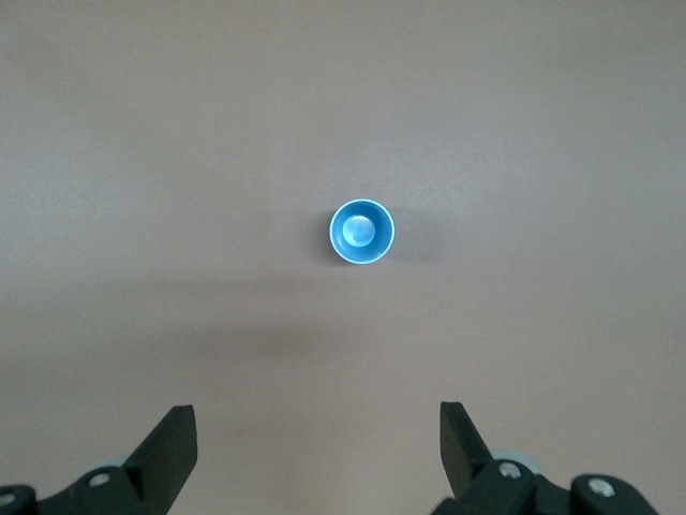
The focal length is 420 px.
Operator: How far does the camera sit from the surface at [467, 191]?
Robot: About 59.8 centimeters from the camera.
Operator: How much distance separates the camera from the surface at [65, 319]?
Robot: Depth: 61.9 centimeters.
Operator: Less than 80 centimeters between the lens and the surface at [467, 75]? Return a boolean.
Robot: true
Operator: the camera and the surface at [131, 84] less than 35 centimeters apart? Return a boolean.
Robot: false
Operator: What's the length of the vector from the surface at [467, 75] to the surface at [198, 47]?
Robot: Around 38.3 centimeters, point to point.
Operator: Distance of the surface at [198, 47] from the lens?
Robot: That's 58.4 centimeters.
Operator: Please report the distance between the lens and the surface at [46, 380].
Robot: Close to 62.8 centimeters.
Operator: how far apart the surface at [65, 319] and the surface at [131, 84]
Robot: About 36.1 centimeters, straight-line.
